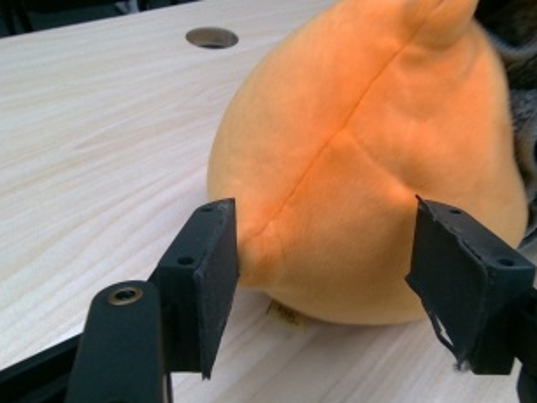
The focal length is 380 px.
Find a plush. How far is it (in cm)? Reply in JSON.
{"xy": [365, 123], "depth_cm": 12.2}
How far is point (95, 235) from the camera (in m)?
0.192
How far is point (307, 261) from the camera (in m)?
0.129
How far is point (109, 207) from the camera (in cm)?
20.6
